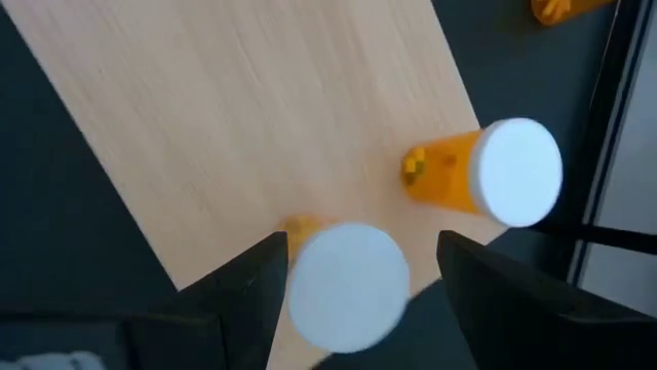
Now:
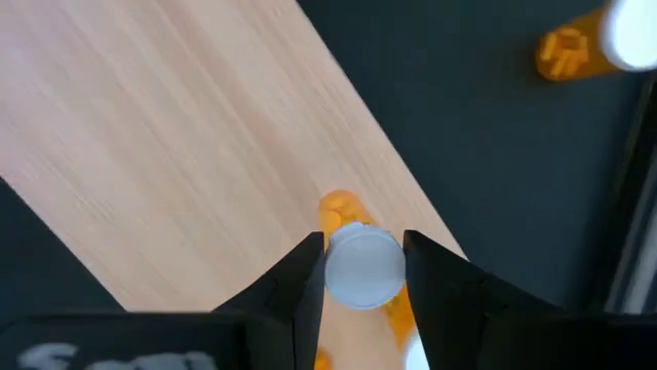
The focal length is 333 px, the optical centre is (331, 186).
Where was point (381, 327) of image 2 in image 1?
[398, 203]
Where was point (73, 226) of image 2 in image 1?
out of view
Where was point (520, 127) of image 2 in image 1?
[515, 60]
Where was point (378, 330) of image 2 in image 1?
[395, 206]
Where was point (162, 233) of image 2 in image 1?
[159, 20]
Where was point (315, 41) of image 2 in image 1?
out of view
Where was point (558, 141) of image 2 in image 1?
[542, 81]
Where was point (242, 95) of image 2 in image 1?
out of view
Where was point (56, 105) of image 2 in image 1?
out of view
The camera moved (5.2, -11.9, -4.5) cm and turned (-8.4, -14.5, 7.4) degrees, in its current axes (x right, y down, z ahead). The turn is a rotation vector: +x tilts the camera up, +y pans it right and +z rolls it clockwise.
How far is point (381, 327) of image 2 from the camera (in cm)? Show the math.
Same point in image 1: (398, 203)
Lens distortion: small
With the camera's turn undone = (398, 203) rotated by (8.4, 14.5, -7.4) degrees = (492, 138)
Shift in y = 138 − 327 = -189 px
Pixels from centre = 138 − 186 = -48 px
Depth = (focal length × move down − pixels from centre × move ahead) ÷ shift = (333 × (-11.9) − (-48) × (-4.5)) ÷ (-189) = (-3962.7 − 216) ÷ (-189) = -4178.7 ÷ (-189) = 22.1 cm
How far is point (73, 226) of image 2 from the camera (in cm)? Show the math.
Same point in image 1: out of view, so can't triangulate
Estimated depth ≈ 19.6 cm
